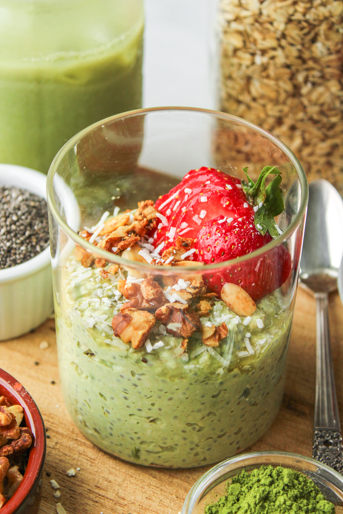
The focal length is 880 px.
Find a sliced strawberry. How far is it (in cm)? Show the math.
Position in the image: (198, 204)
Edge pixels: (151, 235), (239, 181)
Size in pixels = sqrt((239 - 151)**2 + (235 - 181)**2) = 103 px
Real size ~ 3.4 cm
Depth = focal length * real size / size in pixels = 880 * 3.4 / 103 = 29.0 cm
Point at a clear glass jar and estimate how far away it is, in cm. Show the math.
Position in the image: (176, 369)
Edge pixels: (147, 110), (181, 464)
Size in pixels = sqrt((181 - 147)**2 + (464 - 110)**2) = 356 px
Real size ~ 11.2 cm
Depth = focal length * real size / size in pixels = 880 * 11.2 / 356 = 27.7 cm
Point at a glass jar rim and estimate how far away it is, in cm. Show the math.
Position in the image: (182, 268)
Edge pixels: (48, 194), (307, 192)
Size in pixels = sqrt((307 - 48)**2 + (194 - 192)**2) = 259 px
Real size ~ 7.8 cm
Depth = focal length * real size / size in pixels = 880 * 7.8 / 259 = 26.5 cm
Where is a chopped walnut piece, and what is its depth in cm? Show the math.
Position in the image: (123, 237)
Edge pixels: (99, 247), (147, 222)
Size in pixels = sqrt((147 - 99)**2 + (247 - 222)**2) = 54 px
Real size ~ 1.8 cm
Depth = focal length * real size / size in pixels = 880 * 1.8 / 54 = 29.3 cm
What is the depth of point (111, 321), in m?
0.26
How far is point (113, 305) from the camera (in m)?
0.27
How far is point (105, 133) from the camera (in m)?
0.30
